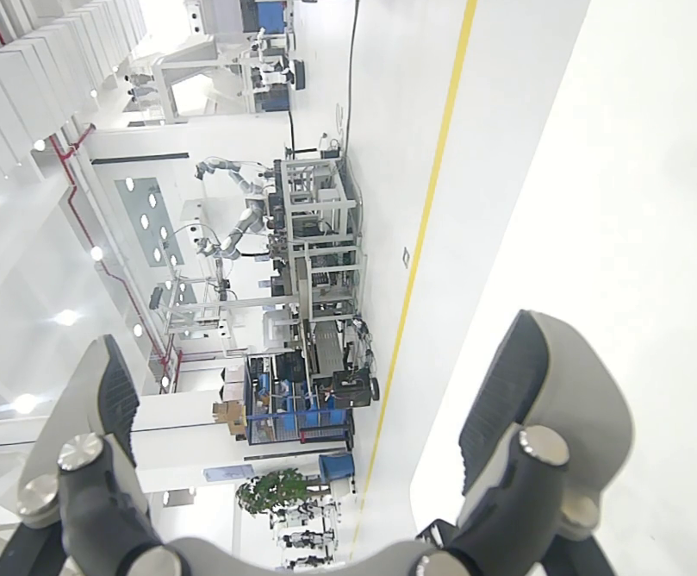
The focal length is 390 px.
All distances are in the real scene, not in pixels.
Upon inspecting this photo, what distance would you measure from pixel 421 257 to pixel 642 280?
2.419m

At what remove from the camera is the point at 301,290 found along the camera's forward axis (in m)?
4.162

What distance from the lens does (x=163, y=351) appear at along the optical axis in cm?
674.7

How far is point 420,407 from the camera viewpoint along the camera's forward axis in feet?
9.549

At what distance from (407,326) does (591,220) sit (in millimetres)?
2773

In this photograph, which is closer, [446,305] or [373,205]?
[446,305]

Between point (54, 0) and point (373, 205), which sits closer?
point (373, 205)

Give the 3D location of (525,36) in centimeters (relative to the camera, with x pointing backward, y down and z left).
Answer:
(-148.3, -86.7, -60.0)

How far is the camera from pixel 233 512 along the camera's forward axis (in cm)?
638.3

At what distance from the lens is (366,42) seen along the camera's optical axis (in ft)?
11.166

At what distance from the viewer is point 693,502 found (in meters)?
0.240

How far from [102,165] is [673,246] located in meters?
7.431

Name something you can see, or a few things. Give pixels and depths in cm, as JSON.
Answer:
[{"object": "white worktop", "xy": [683, 188], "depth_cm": 24.1}, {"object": "potted plant", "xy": [270, 487], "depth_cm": 556.6}]

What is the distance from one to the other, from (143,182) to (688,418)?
284.15 inches

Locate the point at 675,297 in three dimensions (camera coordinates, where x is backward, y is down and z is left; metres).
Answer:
(-0.247, 0.007, -0.186)

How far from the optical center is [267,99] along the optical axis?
20.905 feet

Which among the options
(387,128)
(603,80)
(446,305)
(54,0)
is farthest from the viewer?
(54,0)

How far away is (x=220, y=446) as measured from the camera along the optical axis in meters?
5.456
